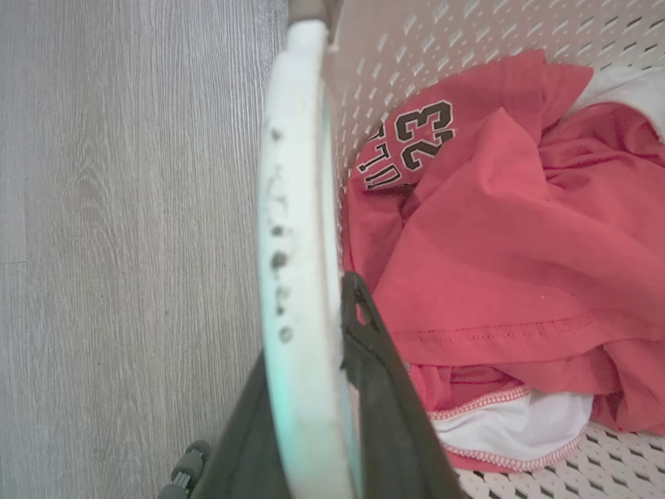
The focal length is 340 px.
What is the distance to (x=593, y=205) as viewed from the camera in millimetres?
145

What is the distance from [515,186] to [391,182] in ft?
0.21

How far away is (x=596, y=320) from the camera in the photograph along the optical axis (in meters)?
0.14

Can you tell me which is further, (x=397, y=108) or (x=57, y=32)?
(x=57, y=32)

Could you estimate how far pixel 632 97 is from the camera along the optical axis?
0.16 metres

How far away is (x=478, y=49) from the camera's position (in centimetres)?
15.3

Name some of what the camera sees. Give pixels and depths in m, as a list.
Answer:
- crumpled red jersey [556,228]: 0.123 m

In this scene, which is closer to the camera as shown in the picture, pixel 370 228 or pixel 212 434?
pixel 370 228

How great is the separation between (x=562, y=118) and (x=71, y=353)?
477 mm

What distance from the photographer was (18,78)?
0.36 m

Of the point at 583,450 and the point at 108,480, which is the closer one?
the point at 583,450

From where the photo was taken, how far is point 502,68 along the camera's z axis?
15.7 centimetres

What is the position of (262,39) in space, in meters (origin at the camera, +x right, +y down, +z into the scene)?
(-0.082, -0.247, 0.385)

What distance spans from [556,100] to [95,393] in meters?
0.47

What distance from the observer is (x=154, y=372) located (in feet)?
1.18

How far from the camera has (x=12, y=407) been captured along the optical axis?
1.160 feet

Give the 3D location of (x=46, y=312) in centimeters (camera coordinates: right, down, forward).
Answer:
(-30.6, 6.7, 35.7)

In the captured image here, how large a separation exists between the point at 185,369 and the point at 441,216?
13.08 inches
